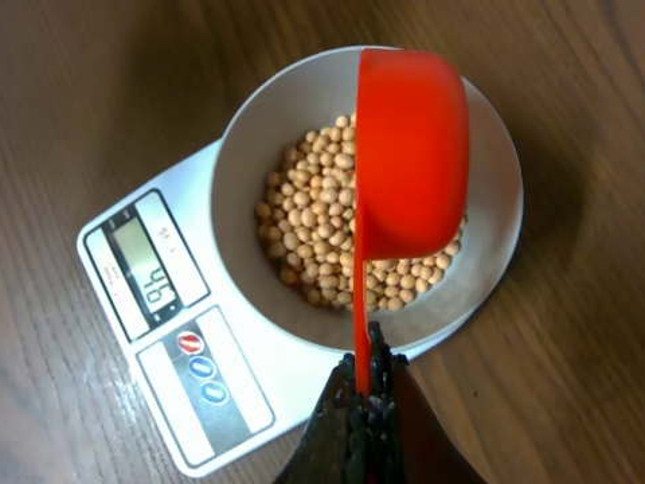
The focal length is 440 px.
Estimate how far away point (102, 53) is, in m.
0.276
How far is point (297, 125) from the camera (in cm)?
19.8
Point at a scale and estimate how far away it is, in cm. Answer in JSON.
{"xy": [229, 398], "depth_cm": 22.2}
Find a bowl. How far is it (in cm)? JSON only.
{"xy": [305, 96], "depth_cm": 18.6}
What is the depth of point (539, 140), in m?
0.248
